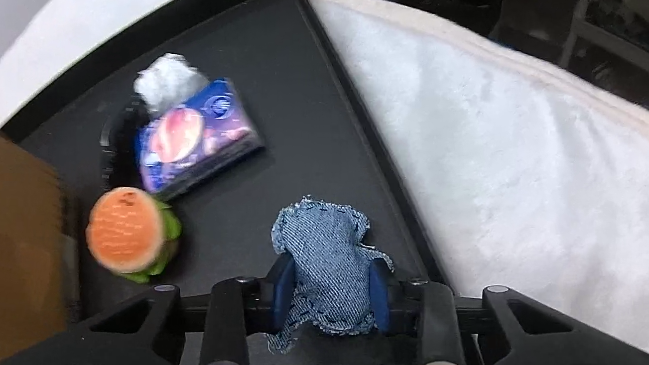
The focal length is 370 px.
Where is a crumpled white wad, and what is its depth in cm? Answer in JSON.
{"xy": [167, 80], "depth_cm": 21.0}
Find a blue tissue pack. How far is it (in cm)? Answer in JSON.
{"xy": [196, 140], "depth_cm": 19.1}
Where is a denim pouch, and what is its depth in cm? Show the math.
Position in the image: (324, 260)
Edges: (329, 334), (334, 204)
Size in the image = √((334 − 329)² + (334 − 204)²) = 130 px
True size ≈ 5.4 cm
Distance = focal length × true size / size in the image = 370 × 5.4 / 130 = 15.4 cm
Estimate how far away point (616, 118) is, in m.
0.156
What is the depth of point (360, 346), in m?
0.151
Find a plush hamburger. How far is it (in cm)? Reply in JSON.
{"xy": [132, 237], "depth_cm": 16.8}
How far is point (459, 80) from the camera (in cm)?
18.9
